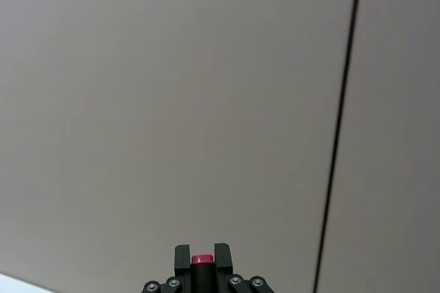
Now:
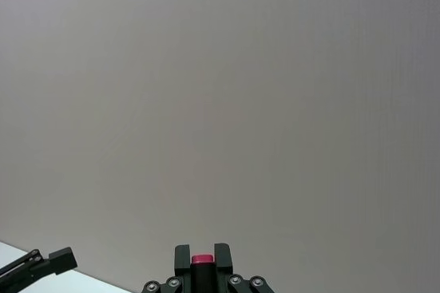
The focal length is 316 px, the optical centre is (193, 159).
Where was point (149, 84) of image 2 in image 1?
[23, 86]
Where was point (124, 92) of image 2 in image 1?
[0, 89]
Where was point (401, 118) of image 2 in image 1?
[210, 144]
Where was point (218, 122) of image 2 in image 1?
[82, 129]
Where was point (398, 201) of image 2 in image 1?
[210, 205]
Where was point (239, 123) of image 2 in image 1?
[99, 132]
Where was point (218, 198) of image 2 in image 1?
[84, 193]
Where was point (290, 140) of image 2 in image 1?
[137, 152]
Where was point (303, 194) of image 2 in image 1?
[148, 195]
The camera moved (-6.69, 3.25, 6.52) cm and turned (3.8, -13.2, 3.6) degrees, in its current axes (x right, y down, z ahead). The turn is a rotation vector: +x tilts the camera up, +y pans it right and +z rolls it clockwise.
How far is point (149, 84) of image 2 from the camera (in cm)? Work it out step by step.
In image 1: (23, 86)
Lens distortion: small
Without the rotation = (23, 86) rotated by (-3.8, 13.2, -3.6) degrees = (106, 121)
Disparity in x = 106 - 149 = -43 px
Pixels from centre = 106 - 193 = -87 px
Depth = (focal length × move right - pixels from centre × move ahead) / disparity = (316 × (-6.69) - (-87) × 6.52) / (-43) = (-2114.04 - (-567.24)) / (-43) = -1546.8 / (-43) = 36.0 cm
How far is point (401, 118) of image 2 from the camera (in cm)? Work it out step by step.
In image 1: (210, 144)
Lens distortion: small
Without the rotation = (210, 144) rotated by (-3.8, 13.2, -3.6) degrees = (285, 161)
Disparity in x = 285 - 401 = -116 px
Pixels from centre = 285 - 193 = 92 px
Depth = (focal length × move right - pixels from centre × move ahead) / disparity = (316 × (-6.69) - 92 × 6.52) / (-116) = (-2114.04 - 599.84) / (-116) = -2713.88 / (-116) = 23.4 cm
